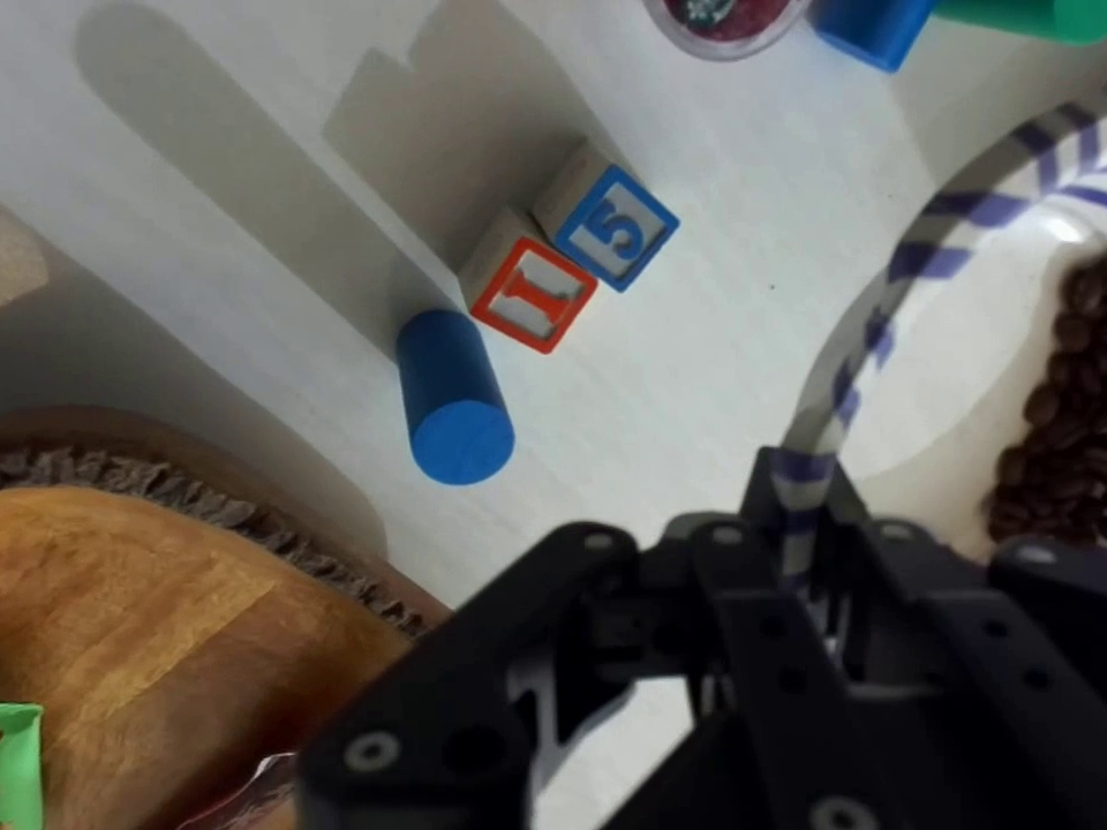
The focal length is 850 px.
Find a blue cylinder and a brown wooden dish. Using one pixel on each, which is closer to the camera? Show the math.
Blue cylinder: pixel (457, 398), depth ~ 23.2 cm
Brown wooden dish: pixel (103, 552), depth ~ 27.2 cm
Depths: 23.2 < 27.2
Closer to the camera: blue cylinder
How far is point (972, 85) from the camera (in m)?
0.298
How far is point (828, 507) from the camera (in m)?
0.141
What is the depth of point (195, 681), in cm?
31.1
